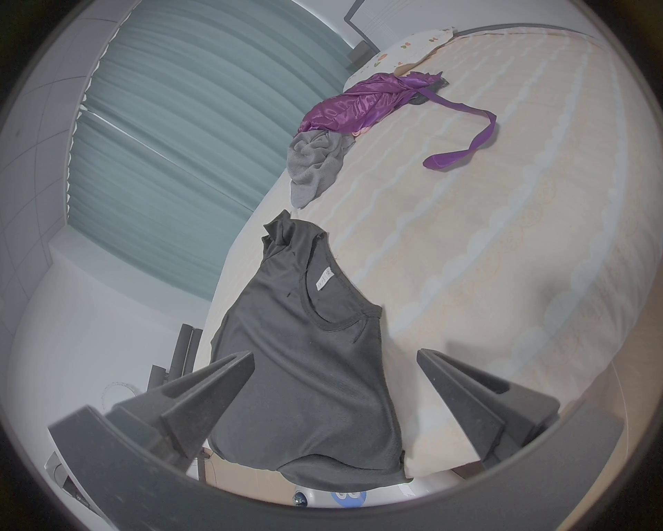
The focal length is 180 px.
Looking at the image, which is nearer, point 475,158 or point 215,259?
point 475,158

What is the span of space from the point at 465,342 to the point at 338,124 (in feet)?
1.677

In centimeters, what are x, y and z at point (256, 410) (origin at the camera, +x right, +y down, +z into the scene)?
(-11.6, 22.2, 21.7)

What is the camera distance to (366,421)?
4.34 inches

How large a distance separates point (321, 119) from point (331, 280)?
0.428 m

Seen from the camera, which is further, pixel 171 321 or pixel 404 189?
pixel 171 321

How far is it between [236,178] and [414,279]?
1756 millimetres

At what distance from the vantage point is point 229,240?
1.813m

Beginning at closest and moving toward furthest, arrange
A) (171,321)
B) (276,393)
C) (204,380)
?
(204,380)
(276,393)
(171,321)

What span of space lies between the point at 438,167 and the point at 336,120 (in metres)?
0.362

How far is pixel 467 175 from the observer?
0.471 feet

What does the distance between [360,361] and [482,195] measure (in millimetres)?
185

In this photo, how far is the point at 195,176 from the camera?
128.3 cm

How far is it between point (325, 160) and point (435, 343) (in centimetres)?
40.3

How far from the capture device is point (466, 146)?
154 mm

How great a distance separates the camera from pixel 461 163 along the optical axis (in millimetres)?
153

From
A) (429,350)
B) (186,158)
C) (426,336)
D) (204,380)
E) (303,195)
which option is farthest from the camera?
(186,158)

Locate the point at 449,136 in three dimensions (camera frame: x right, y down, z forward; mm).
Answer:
(158, -171, 178)

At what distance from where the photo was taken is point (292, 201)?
1.523 ft

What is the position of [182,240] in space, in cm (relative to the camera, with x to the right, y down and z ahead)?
(-169.5, -28.6, 166.4)

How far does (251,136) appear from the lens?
47.61 inches

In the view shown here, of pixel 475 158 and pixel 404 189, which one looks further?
pixel 404 189

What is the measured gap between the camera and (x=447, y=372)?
0.201 feet
